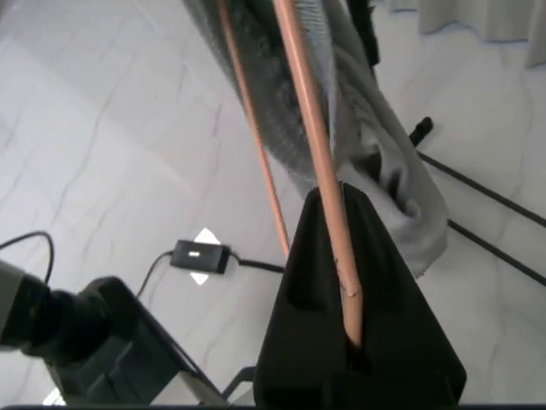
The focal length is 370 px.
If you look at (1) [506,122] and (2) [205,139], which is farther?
(2) [205,139]

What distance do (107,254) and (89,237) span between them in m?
0.148

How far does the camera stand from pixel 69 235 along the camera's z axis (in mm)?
1648

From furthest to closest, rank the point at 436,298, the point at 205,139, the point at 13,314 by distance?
the point at 205,139 → the point at 436,298 → the point at 13,314

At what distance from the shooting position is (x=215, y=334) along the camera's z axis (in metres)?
1.198

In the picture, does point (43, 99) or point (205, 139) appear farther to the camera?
point (43, 99)

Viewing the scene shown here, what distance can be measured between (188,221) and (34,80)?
1.691 metres

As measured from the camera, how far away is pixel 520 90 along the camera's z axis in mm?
1127

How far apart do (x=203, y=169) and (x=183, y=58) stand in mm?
743

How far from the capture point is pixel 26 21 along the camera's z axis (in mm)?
2825

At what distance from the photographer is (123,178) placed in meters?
1.686

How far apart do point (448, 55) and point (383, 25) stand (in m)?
0.322

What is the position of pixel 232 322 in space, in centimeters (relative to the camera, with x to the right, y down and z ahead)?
(-12.8, 37.9, 119.2)

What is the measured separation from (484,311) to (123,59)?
2134 mm

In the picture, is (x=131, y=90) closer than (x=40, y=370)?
No

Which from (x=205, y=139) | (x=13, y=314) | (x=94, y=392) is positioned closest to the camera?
(x=13, y=314)

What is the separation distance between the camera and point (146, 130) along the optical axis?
1.774 meters

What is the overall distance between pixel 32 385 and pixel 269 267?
0.997 meters

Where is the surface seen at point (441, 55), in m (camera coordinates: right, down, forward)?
(0.625, -0.554, 1.300)

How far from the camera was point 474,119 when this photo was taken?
115.2 cm

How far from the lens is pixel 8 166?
80.91 inches

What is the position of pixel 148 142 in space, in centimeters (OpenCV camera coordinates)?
(-56.8, -28.5, 173.3)

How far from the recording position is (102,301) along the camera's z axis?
0.553 meters
